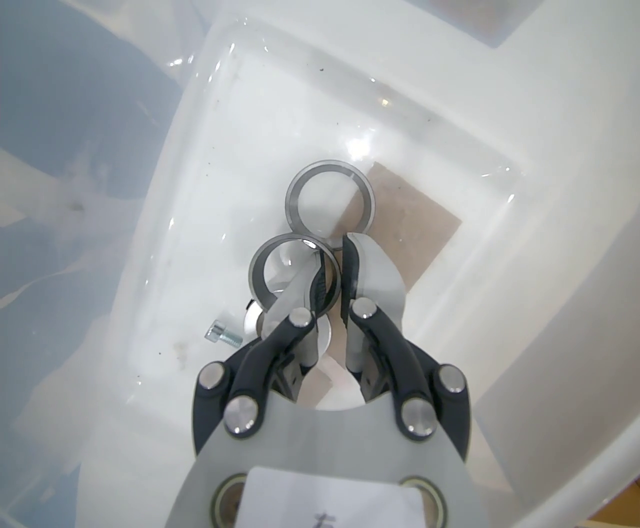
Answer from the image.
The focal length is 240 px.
Q: How far away from the viewer does the small bolt at (223, 333) sit?
A: Roughly 149mm.
Q: depth of the point at (215, 30)
A: I'd say 106mm.
Q: Range to the point at (571, 294)?
A: It's about 147mm away.
